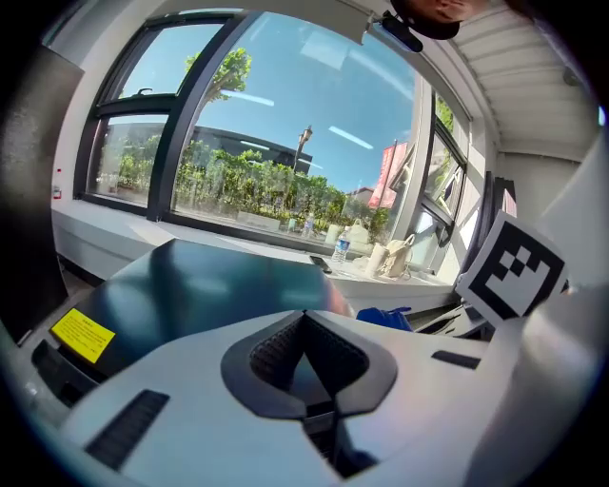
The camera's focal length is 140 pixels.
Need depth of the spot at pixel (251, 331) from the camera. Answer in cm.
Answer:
The depth is 7.5 cm.
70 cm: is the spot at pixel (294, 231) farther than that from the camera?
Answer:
yep
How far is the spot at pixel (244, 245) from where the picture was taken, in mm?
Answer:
679 mm.
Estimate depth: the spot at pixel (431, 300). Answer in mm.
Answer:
Close to 1019 mm.
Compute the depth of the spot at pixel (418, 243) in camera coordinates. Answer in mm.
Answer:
1416 mm, roughly.
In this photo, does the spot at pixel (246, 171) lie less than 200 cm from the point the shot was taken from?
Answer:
yep
